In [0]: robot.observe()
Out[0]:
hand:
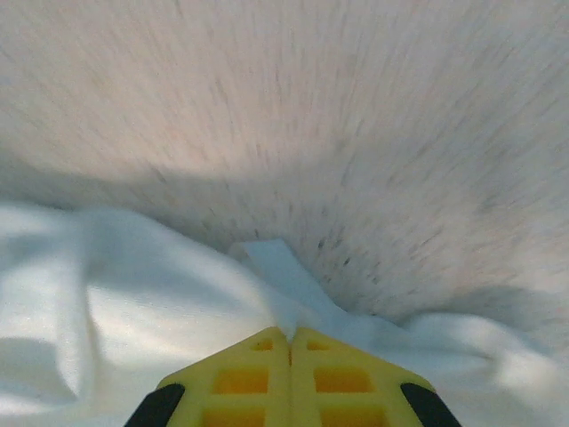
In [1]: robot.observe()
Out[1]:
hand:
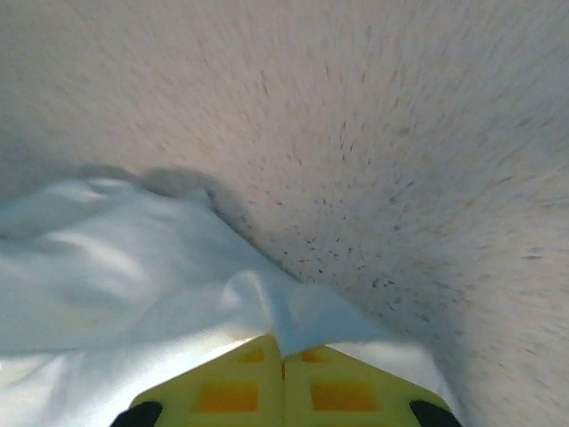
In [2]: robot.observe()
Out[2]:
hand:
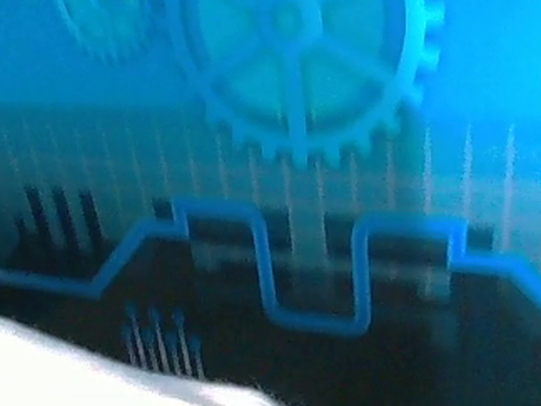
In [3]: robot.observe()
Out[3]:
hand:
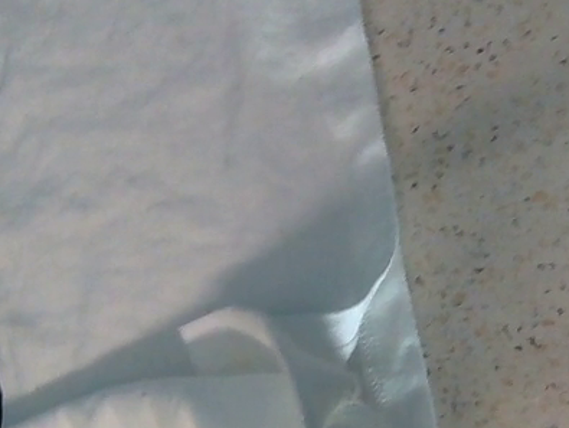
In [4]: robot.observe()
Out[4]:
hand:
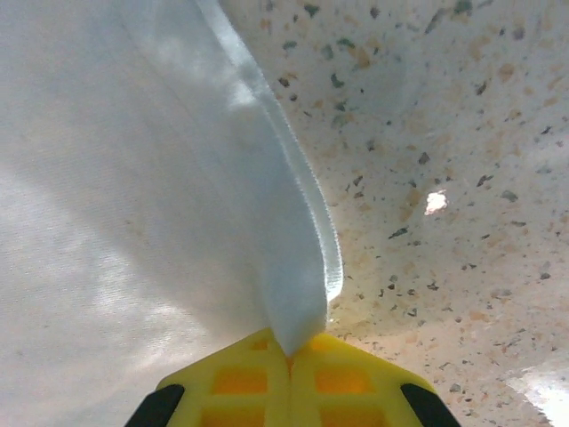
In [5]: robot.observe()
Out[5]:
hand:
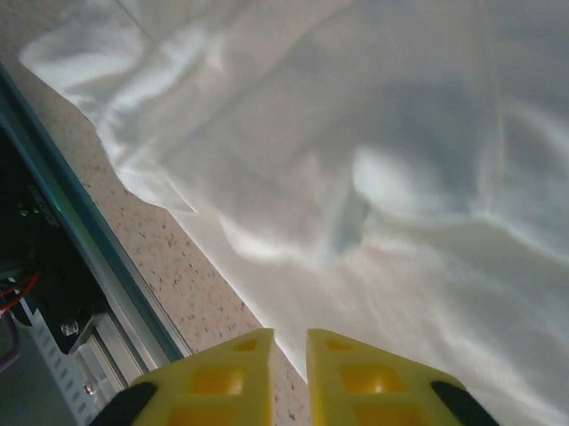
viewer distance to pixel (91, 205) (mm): 247
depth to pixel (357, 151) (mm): 132
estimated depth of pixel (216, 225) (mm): 185
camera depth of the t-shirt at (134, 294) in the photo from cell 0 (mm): 165
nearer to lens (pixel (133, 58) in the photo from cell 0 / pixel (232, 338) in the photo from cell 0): pixel (232, 338) in the photo from cell 0
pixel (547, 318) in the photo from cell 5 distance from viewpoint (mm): 113
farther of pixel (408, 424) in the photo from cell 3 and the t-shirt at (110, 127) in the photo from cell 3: t-shirt at (110, 127) in the photo from cell 3
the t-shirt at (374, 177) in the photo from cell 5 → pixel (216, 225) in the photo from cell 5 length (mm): 91
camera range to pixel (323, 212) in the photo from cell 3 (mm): 203
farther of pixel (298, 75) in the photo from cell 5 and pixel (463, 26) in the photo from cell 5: pixel (298, 75) in the photo from cell 5
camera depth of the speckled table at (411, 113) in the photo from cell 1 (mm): 252
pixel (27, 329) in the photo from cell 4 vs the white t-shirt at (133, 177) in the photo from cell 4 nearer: white t-shirt at (133, 177) in the photo from cell 4
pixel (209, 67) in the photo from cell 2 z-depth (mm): 672
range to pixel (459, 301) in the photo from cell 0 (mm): 178
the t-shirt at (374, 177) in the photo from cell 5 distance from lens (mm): 130
